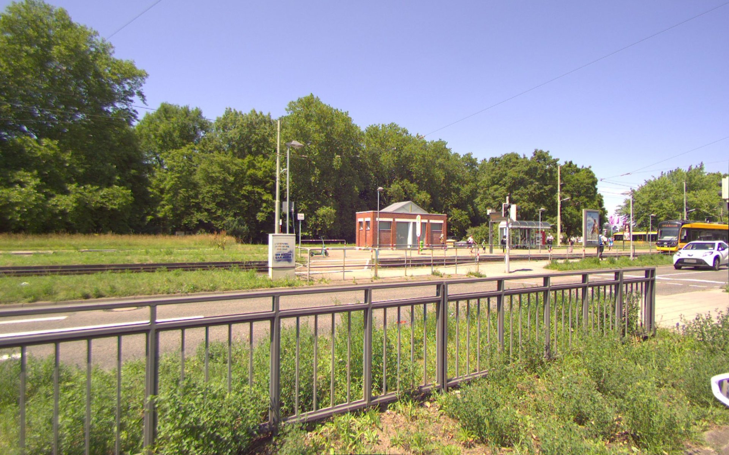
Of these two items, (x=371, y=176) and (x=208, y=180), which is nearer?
(x=208, y=180)

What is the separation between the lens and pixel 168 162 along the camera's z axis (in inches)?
2229

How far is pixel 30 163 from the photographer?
113ft

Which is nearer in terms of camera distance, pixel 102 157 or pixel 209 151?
pixel 102 157

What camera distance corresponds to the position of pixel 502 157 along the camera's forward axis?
66396 millimetres

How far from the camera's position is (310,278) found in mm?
11547

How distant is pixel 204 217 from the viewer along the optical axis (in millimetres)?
45993

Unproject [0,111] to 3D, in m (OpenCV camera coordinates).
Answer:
(-33.71, -10.50, 34.34)

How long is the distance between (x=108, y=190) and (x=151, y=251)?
21.0 metres

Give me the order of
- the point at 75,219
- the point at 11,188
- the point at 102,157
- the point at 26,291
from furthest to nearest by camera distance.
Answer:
the point at 102,157, the point at 75,219, the point at 11,188, the point at 26,291

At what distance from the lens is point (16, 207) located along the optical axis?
30.0m

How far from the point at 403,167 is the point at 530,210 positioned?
27.2 metres

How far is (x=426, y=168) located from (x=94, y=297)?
65948 millimetres

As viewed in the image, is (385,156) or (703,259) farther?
(385,156)

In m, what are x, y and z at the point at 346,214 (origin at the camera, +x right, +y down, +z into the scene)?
(-3.35, -2.53, 60.59)

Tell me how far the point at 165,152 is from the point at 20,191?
115ft

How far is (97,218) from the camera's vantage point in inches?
1457

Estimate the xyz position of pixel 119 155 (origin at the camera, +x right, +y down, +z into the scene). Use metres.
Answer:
(-27.02, -7.87, 40.80)

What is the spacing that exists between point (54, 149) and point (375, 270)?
3643cm

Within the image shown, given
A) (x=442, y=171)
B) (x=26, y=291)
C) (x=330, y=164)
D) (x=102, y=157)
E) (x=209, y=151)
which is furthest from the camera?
(x=442, y=171)

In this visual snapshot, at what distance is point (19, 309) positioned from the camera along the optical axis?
24.7 ft

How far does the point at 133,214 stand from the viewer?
42.6 m

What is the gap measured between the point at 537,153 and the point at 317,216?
123ft
